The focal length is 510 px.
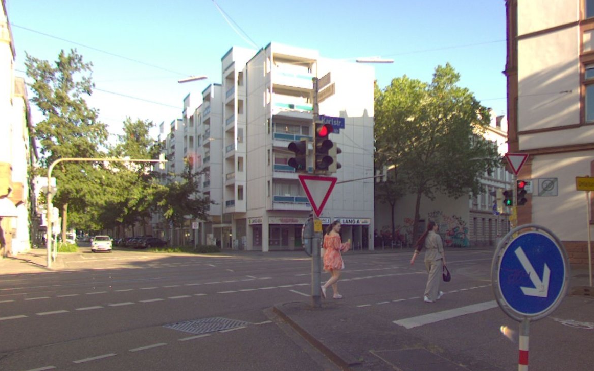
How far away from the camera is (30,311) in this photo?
922cm

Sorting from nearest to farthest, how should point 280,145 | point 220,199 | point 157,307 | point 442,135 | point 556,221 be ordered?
point 157,307 < point 556,221 < point 280,145 < point 220,199 < point 442,135

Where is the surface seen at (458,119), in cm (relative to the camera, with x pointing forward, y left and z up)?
(5541, -1745, 690)

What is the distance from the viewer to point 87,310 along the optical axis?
9.20 metres

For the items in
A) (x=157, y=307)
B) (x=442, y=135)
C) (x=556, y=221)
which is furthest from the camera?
(x=442, y=135)

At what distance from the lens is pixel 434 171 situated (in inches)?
2130

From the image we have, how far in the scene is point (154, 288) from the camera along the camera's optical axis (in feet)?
44.0

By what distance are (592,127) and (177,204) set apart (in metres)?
39.4

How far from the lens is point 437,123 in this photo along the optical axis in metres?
55.5

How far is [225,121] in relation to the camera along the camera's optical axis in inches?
2114

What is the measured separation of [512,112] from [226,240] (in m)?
37.6

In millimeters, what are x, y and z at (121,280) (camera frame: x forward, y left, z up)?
(16471, 5682, -3024)

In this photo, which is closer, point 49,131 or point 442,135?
point 49,131

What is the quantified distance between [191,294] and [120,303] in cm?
189

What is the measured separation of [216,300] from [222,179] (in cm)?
4319

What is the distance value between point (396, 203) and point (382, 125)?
46.1ft

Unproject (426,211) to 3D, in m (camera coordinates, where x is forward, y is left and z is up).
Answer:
(63.60, -16.22, -3.17)

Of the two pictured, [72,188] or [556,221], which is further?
[72,188]

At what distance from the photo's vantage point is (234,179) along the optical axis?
49980 millimetres

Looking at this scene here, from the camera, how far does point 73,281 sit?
16.5 meters

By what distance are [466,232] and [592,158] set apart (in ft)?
136

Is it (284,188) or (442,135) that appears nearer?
(284,188)

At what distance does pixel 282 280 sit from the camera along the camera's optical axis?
1594 cm
